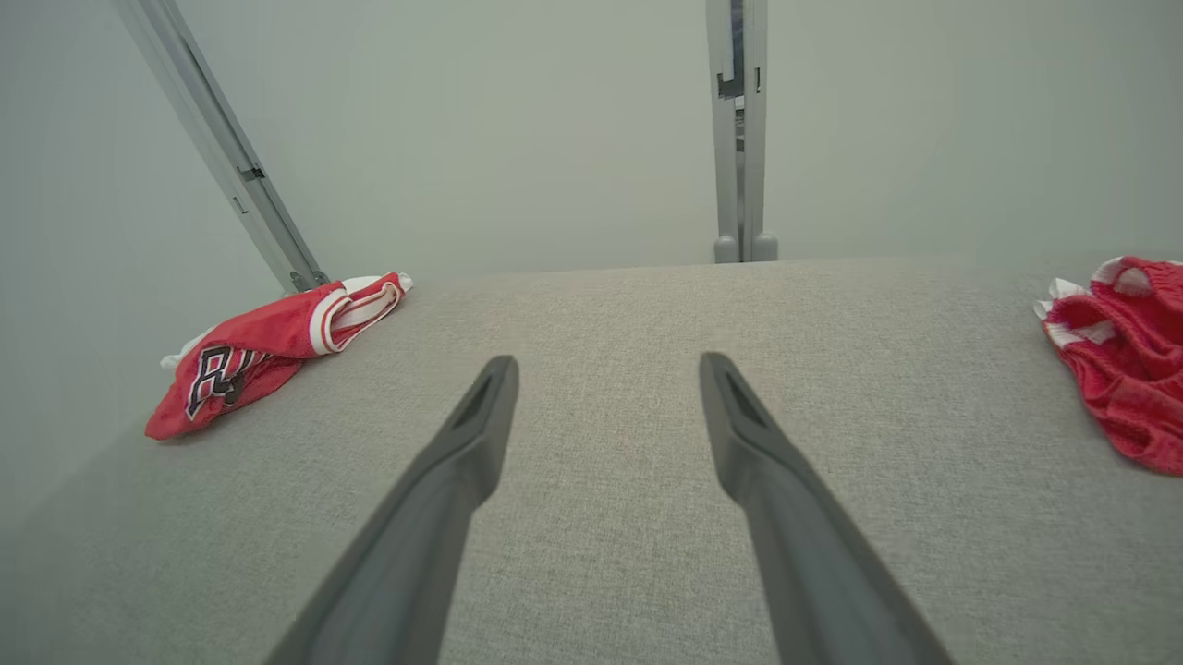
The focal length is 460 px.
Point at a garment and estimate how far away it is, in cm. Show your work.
Position in the image: (240, 361)
Edge pixels: (254, 310), (289, 379)
Apparent size = sqrt((289 - 254)**2 + (379 - 310)**2) = 77 px
Real size ~ 7.2 cm
Distance = focal length * real size / apparent size = 460 * 7.2 / 77 = 43.0 cm
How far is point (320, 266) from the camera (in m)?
1.118
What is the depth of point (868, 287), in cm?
38.2
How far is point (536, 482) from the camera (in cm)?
27.9
